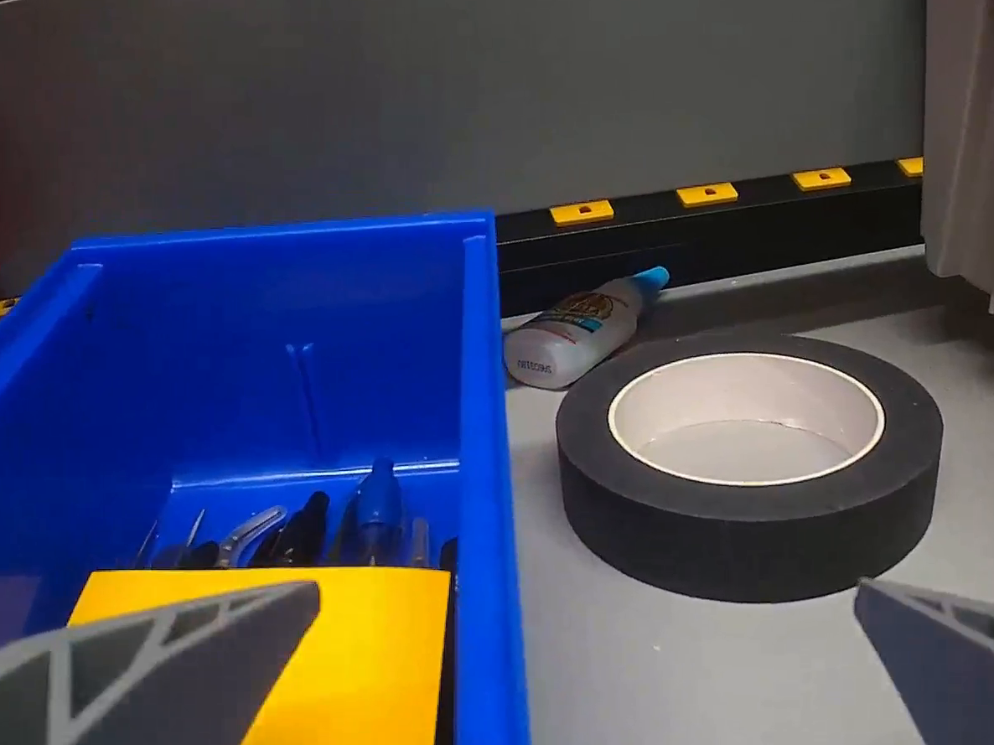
The straight-line distance between the blue bin at <224, 372> and the grey duct tape roll at <746, 464> is 142mm.
The grey duct tape roll is roughly 100mm across.
The camera is separated from the blue bin at <224, 372> by 206mm.
